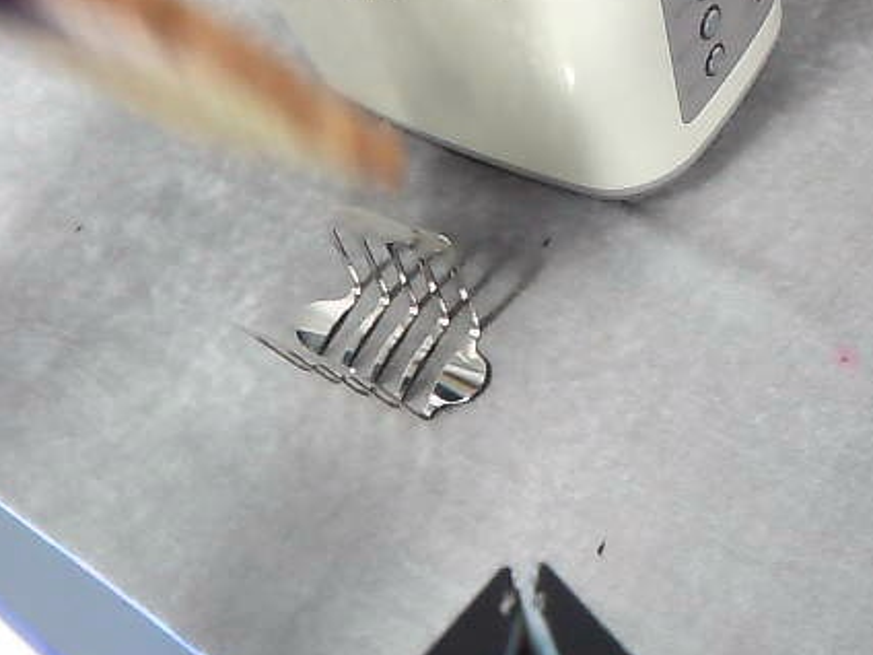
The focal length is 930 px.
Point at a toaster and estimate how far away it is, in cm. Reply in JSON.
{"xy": [579, 54], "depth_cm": 36.5}
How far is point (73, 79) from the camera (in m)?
0.620
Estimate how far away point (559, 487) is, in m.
0.405
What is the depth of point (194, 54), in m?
0.286
